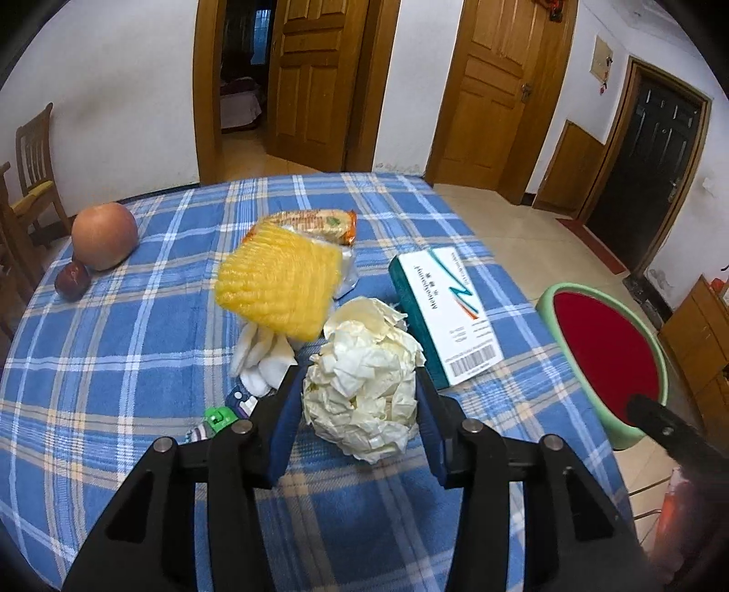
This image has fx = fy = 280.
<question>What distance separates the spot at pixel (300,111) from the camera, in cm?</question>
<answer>about 157.8 cm</answer>
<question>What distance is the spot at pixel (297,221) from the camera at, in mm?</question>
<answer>about 238 mm</answer>
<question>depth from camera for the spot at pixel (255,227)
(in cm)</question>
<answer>about 23.8 cm</answer>
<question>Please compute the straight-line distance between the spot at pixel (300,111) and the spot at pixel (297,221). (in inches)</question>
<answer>about 73.2 in</answer>
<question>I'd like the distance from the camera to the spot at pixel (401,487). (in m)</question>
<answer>about 0.123 m</answer>
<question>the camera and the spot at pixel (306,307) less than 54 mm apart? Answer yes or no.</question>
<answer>no</answer>
